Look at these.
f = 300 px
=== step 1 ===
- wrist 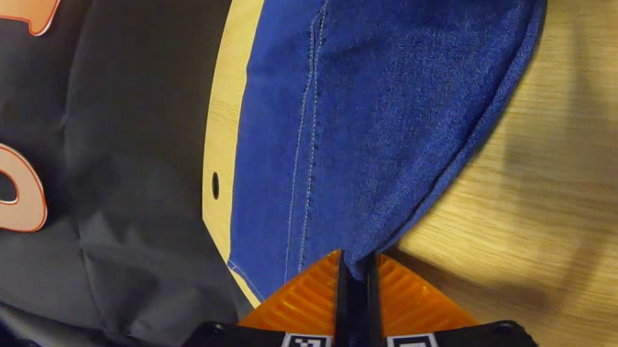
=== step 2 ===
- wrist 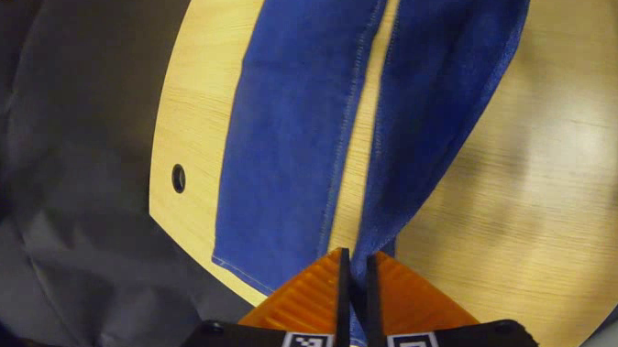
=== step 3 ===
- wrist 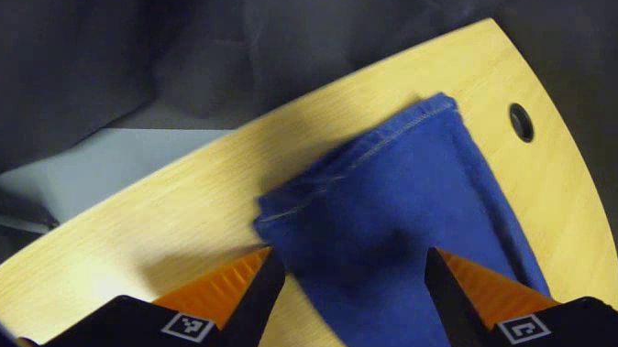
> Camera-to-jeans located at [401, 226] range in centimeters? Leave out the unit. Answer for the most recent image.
21.2
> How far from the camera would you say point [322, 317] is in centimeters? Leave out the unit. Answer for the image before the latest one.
8.6
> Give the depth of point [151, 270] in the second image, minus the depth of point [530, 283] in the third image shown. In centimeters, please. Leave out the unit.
18.7
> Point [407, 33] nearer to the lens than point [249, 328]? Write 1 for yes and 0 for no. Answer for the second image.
0
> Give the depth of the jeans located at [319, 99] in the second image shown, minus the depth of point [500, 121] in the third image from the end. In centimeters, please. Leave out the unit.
7.9
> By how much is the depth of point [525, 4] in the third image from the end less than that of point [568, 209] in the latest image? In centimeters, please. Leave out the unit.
23.5
